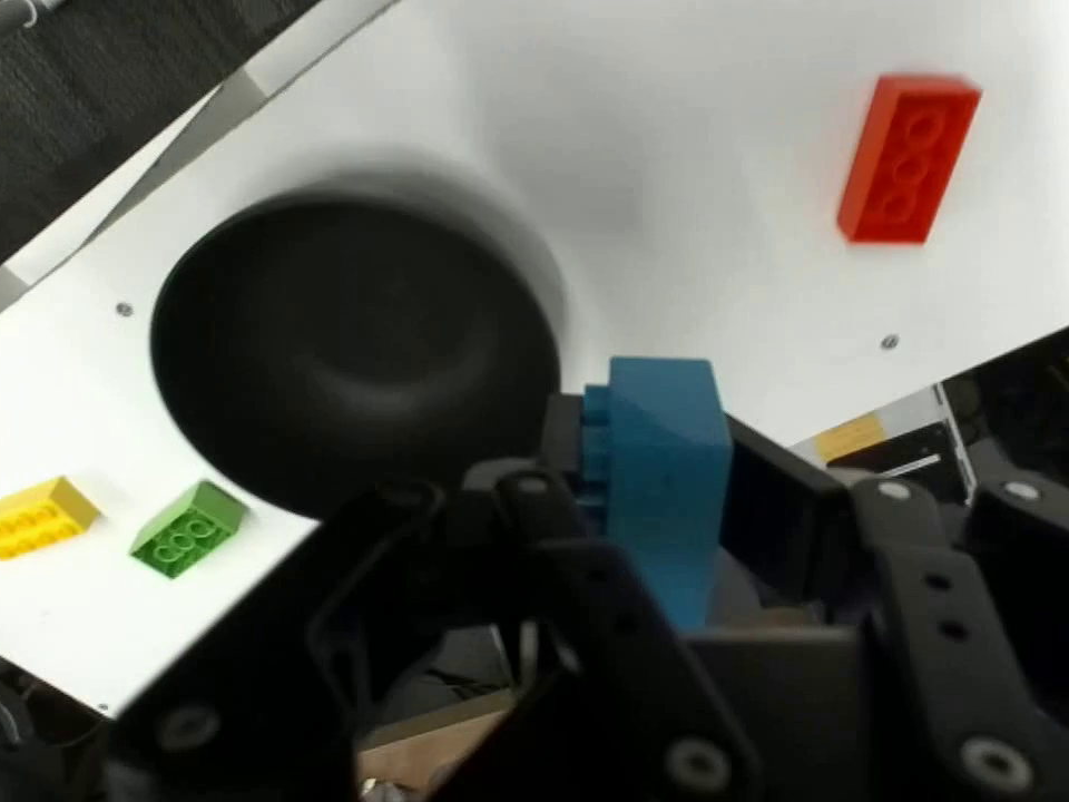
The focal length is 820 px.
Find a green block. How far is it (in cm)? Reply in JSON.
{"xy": [197, 521], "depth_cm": 46.1}
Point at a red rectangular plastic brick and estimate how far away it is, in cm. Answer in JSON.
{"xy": [924, 104], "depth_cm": 30.8}
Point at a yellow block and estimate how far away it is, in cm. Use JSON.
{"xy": [43, 514], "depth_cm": 46.3}
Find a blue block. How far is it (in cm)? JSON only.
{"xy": [657, 449], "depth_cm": 13.8}
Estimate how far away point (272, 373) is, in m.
0.40
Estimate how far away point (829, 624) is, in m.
0.11
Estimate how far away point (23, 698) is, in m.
1.40
